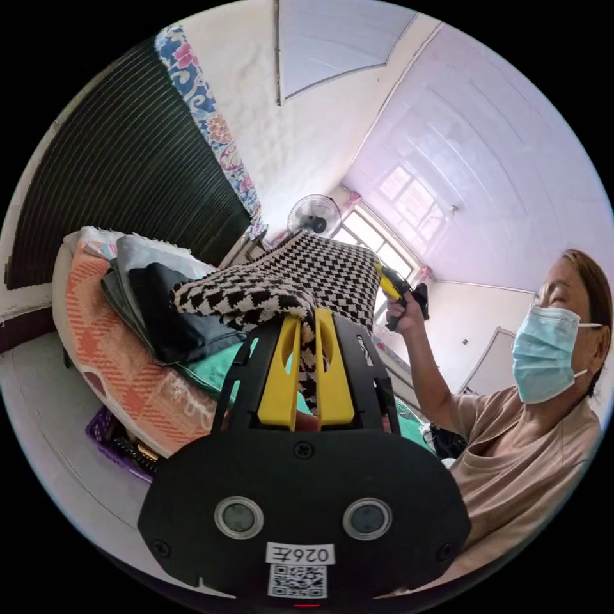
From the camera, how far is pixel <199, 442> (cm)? about 4.4 cm
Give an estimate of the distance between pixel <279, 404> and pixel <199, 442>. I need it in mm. about 34 mm
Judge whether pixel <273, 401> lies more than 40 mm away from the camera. yep
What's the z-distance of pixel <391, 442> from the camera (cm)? about 4.7 cm
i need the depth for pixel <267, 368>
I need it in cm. about 8.0 cm
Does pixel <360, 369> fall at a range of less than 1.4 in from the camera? nope
